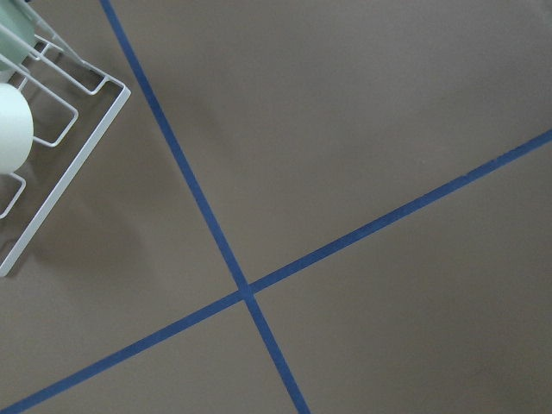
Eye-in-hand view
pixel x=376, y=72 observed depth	15.9 in
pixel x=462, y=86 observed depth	15.6 in
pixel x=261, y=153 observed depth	15.6 in
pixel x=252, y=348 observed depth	14.2 in
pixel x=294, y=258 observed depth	14.8 in
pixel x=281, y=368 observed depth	14.1 in
